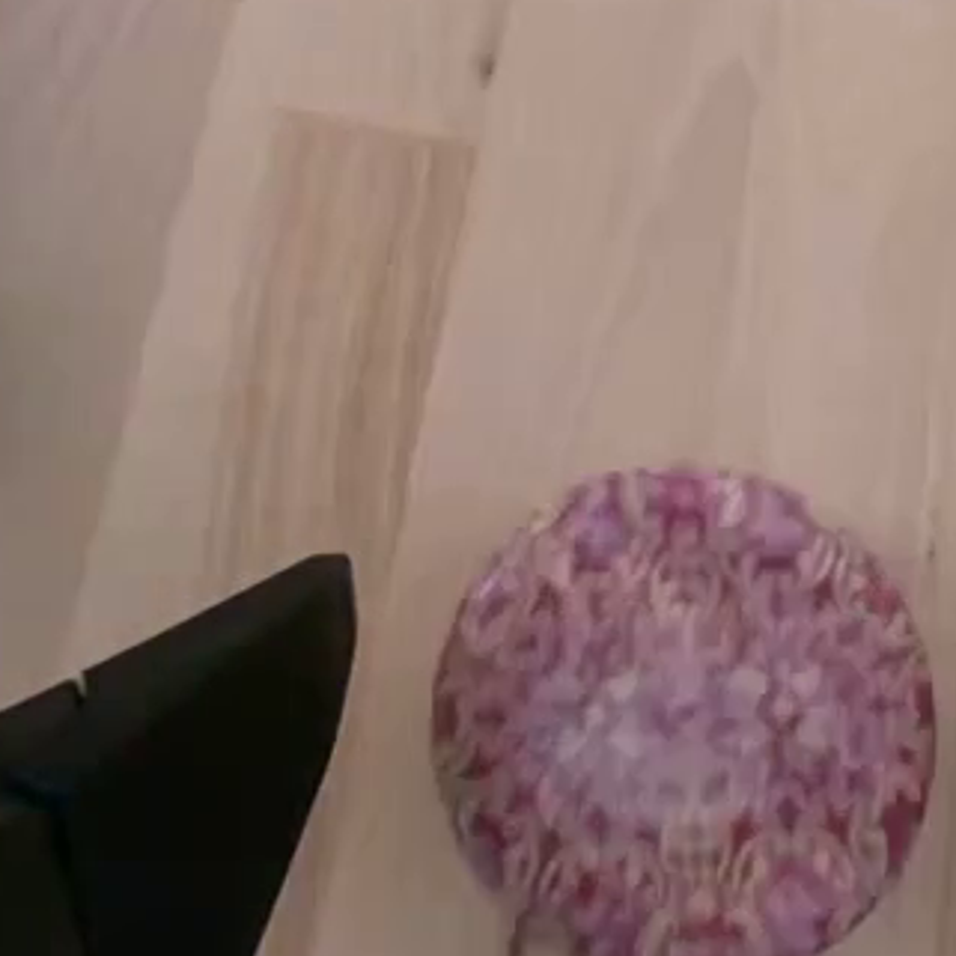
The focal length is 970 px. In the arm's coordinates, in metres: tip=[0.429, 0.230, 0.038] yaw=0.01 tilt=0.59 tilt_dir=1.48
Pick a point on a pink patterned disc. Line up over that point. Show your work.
Pink patterned disc: pixel (686, 701)
Spot straight below the gripper: (702, 610)
Offset right in the picture: about -0.002 m
Offset up in the picture: about -0.011 m
Picture right, in the arm's axes = (cos(yaw), sin(yaw)) = (cos(0.01), sin(0.01)) = (1.000, 0.010)
Picture up, in the arm's axes = (-sin(yaw), cos(yaw)) = (-0.010, 1.000)
Move = offset right * picture right + offset up * picture up = -0.002 * (1.000, 0.010) + (-0.011) * (-0.010, 1.000) = (-0.002, -0.011) m
Goal = tip + move = (0.429, 0.230) + (-0.002, -0.011) = (0.427, 0.219) m
Length of the move = sqrt((-0.002)^2 + (-0.011)^2) = 0.011 m
Lined up already (within 0.02 m)? 0.011 < 0.02, so yes
